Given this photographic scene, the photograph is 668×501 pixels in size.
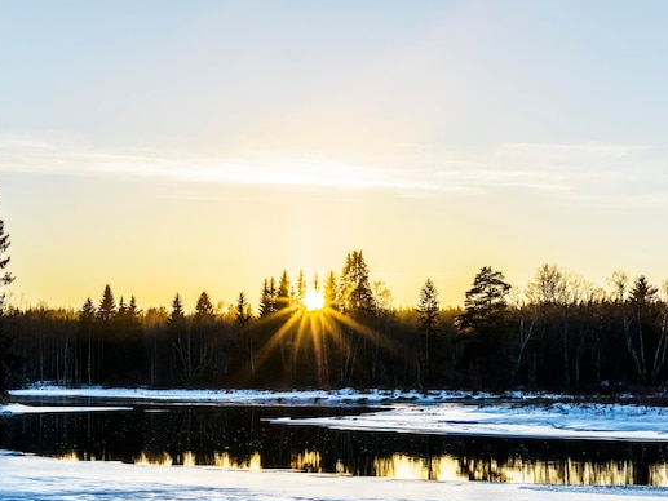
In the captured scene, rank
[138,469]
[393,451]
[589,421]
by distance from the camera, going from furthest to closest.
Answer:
[589,421]
[393,451]
[138,469]

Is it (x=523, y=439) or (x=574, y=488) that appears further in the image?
(x=523, y=439)

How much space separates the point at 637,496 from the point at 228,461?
13.2m

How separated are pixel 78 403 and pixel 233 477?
55.5m

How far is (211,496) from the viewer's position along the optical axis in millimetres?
18429

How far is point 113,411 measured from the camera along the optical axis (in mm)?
58821

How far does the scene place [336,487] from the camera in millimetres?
20198

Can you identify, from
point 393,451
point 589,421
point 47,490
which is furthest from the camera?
point 589,421

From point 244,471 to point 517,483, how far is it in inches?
300

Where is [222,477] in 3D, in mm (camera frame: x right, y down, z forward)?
(-2939, 5998, 22400)

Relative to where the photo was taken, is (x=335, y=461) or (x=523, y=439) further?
(x=523, y=439)

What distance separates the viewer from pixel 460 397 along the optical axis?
74.3m

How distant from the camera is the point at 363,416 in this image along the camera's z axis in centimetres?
5014

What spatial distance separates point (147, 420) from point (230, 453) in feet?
65.0

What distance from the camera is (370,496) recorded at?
18.6m

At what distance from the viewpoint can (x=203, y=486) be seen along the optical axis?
2024 cm

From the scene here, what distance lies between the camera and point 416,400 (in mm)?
72440

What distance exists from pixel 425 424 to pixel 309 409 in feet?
61.8

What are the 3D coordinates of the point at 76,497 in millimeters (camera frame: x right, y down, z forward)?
(-5433, 5228, 17895)

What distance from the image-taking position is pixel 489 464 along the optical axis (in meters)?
26.6

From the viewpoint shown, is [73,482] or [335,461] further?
[335,461]

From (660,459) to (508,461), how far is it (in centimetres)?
507

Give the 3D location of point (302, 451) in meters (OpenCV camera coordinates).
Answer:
(-1.12, 7.25, 30.55)
